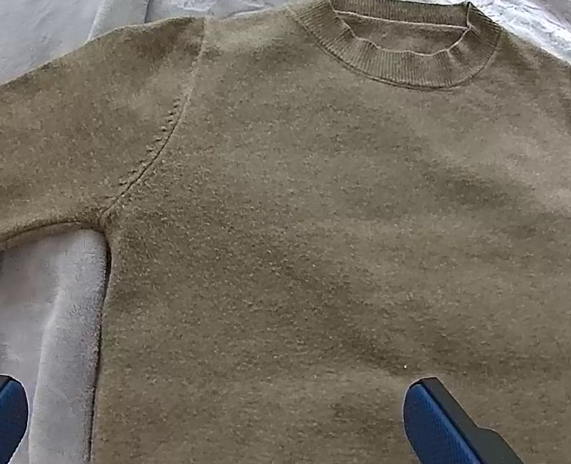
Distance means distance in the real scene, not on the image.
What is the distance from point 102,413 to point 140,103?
0.656ft

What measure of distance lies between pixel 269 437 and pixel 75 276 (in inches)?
5.74

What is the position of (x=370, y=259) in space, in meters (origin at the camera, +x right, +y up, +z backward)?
(0.050, -0.016, -0.262)

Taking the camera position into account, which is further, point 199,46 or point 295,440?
point 199,46

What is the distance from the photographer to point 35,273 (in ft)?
0.81

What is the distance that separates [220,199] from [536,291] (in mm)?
214

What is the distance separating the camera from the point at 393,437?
0.23 m

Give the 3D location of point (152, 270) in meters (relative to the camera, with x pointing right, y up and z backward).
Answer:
(-0.077, -0.022, -0.254)

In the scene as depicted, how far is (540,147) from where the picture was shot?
0.967 feet

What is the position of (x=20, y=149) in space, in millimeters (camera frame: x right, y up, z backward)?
(-176, 58, -263)

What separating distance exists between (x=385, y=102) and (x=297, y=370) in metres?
0.18

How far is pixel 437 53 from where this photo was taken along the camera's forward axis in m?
0.31

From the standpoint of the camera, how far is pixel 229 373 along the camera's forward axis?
9.42 inches

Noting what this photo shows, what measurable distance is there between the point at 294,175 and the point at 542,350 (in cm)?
19.7

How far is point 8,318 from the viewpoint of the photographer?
236 millimetres

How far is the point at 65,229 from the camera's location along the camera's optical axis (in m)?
0.25

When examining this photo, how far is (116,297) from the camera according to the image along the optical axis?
0.809ft

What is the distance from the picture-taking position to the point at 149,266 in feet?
0.83

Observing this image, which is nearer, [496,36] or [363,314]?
[363,314]

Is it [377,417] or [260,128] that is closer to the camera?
[377,417]

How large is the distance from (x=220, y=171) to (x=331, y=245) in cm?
8.1
